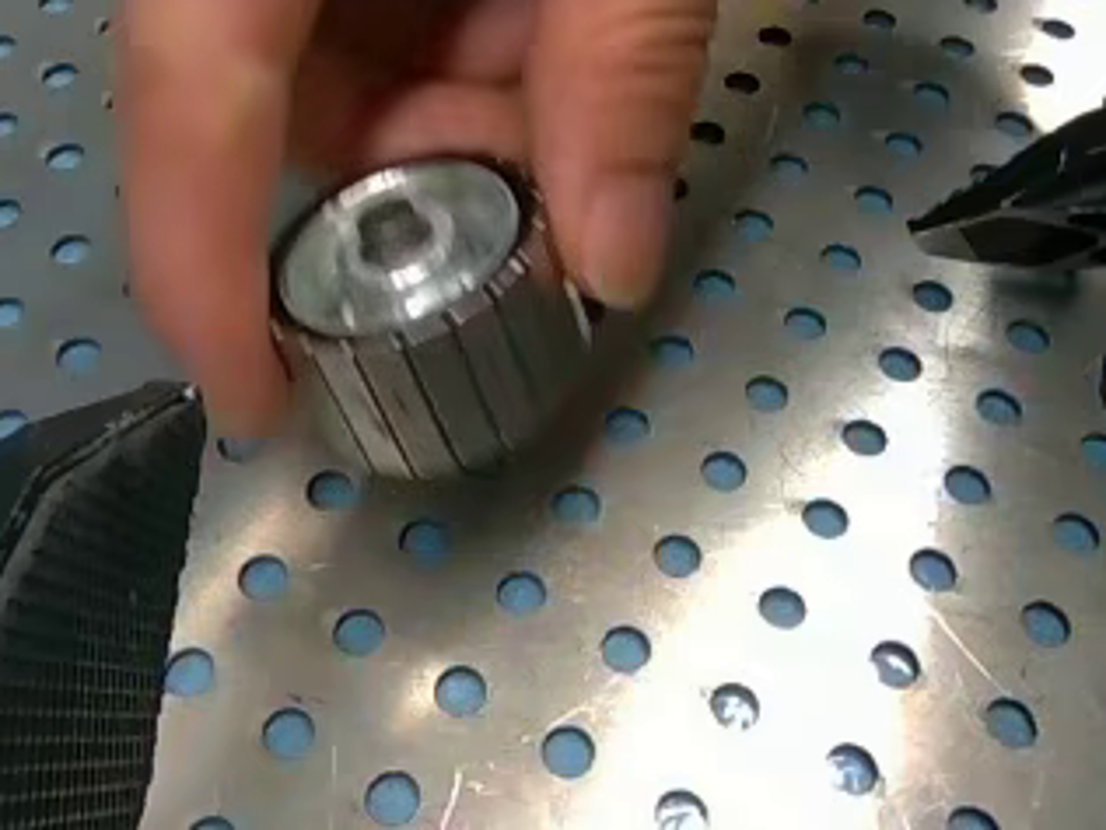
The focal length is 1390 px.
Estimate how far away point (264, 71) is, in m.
0.155
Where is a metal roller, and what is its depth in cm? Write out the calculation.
Location: (432, 334)
Edge pixels: (371, 177), (486, 470)
Size in the image = √((486 - 371)² + (470 - 177)²) = 315 px
True size ≈ 4.1 cm
Depth = focal length · true size / size in the image = 1390 · 4.1 / 315 = 18.1 cm
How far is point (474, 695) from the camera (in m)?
0.191
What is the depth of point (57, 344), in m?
0.232
